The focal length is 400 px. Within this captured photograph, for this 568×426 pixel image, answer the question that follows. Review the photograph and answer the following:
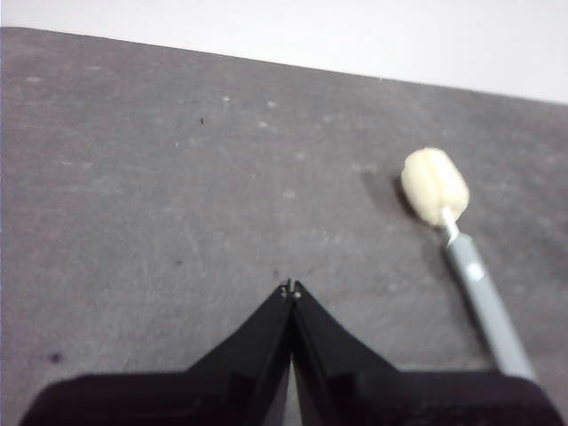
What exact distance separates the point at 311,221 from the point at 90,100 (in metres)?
0.31

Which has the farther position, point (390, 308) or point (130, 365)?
point (390, 308)

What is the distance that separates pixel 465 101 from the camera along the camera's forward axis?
73.9 cm

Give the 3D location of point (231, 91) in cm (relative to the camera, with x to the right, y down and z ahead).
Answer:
(-8.5, -17.6, 58.1)

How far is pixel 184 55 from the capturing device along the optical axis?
662 millimetres

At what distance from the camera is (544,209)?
18.38 inches

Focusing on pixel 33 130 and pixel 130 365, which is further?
pixel 33 130

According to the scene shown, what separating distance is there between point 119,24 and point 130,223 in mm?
469

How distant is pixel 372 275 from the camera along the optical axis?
326mm

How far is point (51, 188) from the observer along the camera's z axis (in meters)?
0.34

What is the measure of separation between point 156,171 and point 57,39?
1.296ft

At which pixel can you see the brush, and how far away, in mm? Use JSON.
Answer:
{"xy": [457, 263], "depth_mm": 342}

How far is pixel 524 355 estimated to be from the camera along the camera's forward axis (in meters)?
0.28

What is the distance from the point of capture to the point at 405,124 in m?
0.60

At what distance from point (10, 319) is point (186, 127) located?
0.29m

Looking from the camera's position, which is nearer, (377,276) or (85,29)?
(377,276)

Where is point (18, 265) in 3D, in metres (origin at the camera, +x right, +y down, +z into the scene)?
(-0.182, 0.035, 0.270)

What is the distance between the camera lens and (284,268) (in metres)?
0.31
